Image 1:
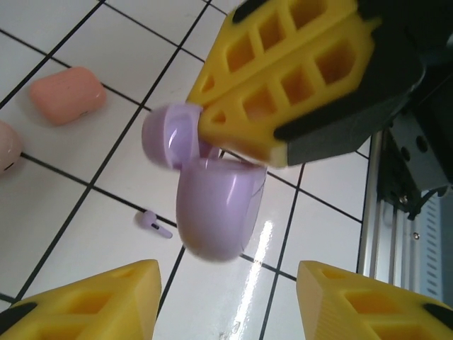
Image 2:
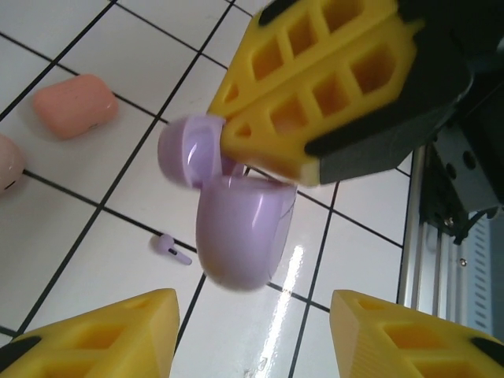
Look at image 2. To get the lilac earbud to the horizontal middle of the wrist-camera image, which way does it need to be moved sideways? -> right
